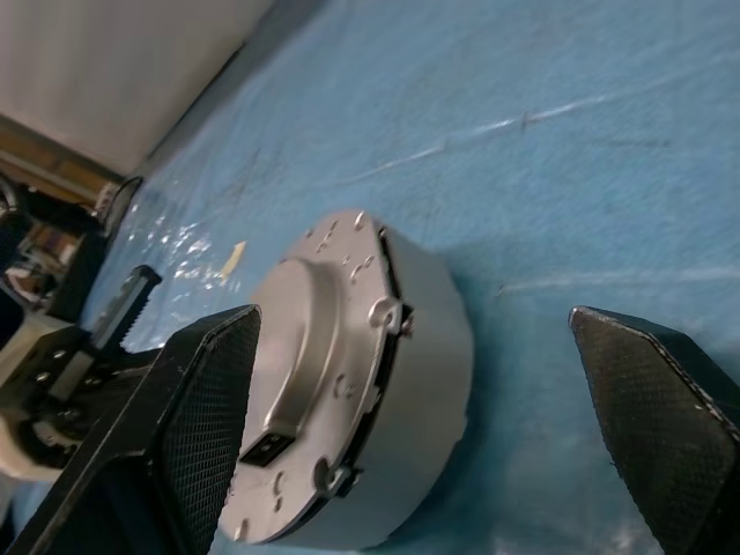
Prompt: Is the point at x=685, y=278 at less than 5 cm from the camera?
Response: no

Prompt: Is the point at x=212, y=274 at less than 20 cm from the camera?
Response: no

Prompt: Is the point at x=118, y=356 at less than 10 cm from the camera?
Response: no

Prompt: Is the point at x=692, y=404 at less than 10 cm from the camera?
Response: yes

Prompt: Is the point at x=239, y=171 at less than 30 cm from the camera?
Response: no

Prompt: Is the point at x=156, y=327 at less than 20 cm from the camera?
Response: no

